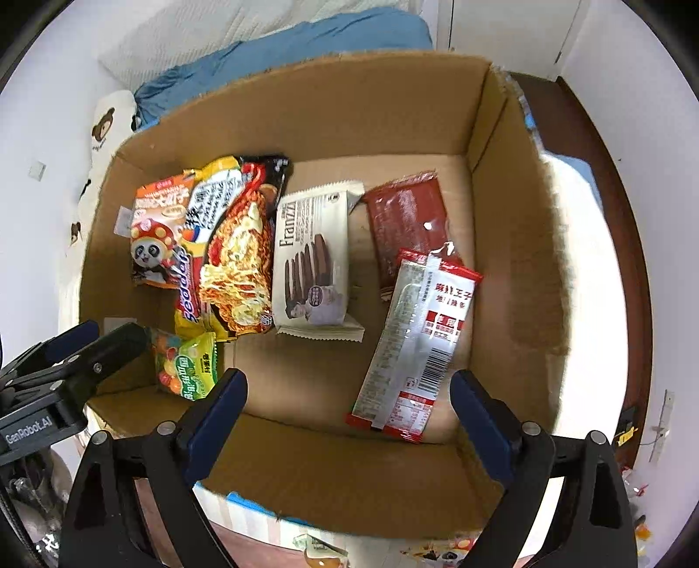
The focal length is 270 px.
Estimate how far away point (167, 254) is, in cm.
20.8
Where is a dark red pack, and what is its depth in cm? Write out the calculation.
Position in the image: (406, 219)
Edges: (373, 243), (448, 227)
Apparent size = √((448 − 373)² + (243 − 227)²) = 77 px
True size ≈ 5.6 cm
Depth = focal length × true size ÷ apparent size = 270 × 5.6 ÷ 77 = 19.6 cm
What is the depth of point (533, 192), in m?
0.10
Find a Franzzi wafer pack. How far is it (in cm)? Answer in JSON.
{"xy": [315, 262], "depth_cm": 18.4}
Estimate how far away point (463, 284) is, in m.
0.17
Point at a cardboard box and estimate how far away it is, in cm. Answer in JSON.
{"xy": [516, 245], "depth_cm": 12.3}
